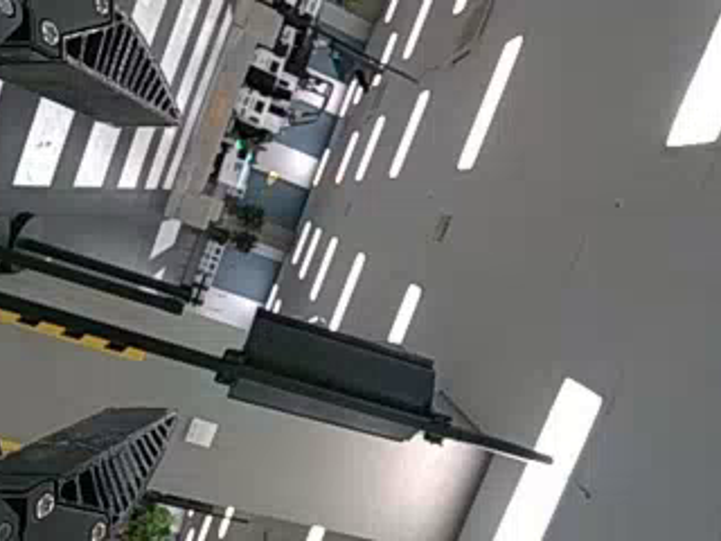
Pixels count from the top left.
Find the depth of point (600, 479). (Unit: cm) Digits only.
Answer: 198.0
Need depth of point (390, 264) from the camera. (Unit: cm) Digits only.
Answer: 537.3
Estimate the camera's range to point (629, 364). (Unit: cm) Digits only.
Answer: 204.5
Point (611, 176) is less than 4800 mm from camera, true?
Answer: Yes.
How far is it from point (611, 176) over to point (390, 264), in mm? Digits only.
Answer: 3030
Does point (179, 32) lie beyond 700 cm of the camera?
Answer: No.
